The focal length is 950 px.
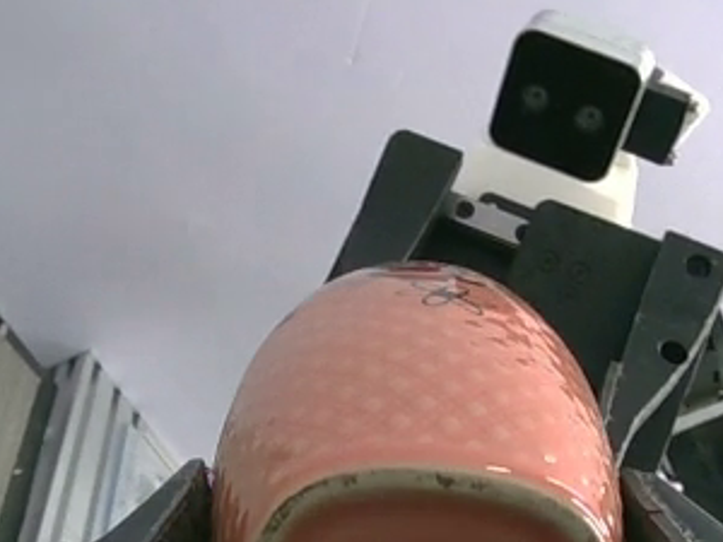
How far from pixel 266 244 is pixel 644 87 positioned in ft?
1.697

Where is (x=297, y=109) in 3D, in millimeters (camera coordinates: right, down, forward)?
(-45, -117, 718)

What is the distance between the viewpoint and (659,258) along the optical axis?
0.854 feet

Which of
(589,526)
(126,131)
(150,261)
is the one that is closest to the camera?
(589,526)

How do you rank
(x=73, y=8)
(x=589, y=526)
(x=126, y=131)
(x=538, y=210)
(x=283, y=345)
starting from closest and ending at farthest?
(x=589, y=526) < (x=283, y=345) < (x=538, y=210) < (x=73, y=8) < (x=126, y=131)

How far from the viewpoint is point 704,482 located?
0.999 m

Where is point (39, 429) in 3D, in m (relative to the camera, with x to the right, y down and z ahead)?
(-0.238, 0.119, 0.717)

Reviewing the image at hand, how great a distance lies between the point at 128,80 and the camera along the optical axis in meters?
0.696

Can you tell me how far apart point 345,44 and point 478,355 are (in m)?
0.593

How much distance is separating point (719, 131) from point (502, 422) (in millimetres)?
705

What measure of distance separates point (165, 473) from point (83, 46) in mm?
367

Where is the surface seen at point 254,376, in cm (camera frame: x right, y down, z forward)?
(-1.6, 1.6, 14.3)

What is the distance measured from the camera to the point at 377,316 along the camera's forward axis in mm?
140

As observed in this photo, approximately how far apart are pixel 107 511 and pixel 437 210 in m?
0.526

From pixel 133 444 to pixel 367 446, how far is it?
0.740m

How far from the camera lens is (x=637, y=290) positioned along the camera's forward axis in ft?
0.877

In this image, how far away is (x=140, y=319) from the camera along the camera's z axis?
80.0cm

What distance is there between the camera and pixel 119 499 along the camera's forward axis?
0.741 meters

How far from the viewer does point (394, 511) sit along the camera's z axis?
104 millimetres

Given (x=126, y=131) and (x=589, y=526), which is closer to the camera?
(x=589, y=526)

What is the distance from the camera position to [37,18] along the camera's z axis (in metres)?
0.668

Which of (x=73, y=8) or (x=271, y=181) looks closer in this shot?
(x=73, y=8)
